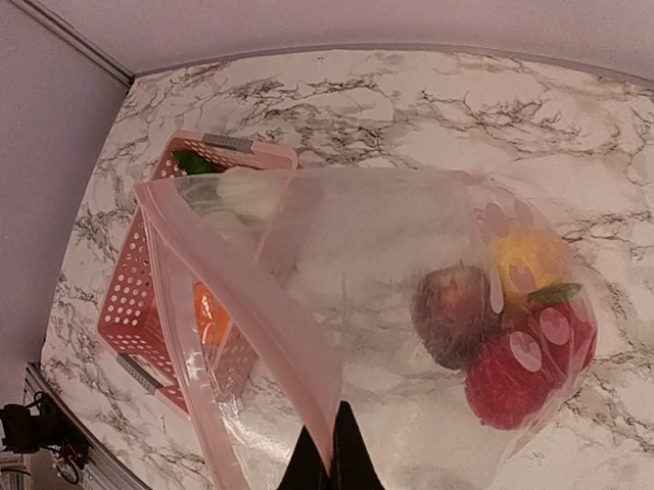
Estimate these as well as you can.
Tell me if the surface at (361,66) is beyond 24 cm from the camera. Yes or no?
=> Yes.
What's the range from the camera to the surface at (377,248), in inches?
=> 14 in.
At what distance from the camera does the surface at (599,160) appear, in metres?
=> 0.29 m.
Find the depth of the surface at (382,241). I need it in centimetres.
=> 36 cm.
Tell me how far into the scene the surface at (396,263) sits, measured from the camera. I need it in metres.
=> 0.35 m.
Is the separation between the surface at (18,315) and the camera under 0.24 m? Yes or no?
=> No.
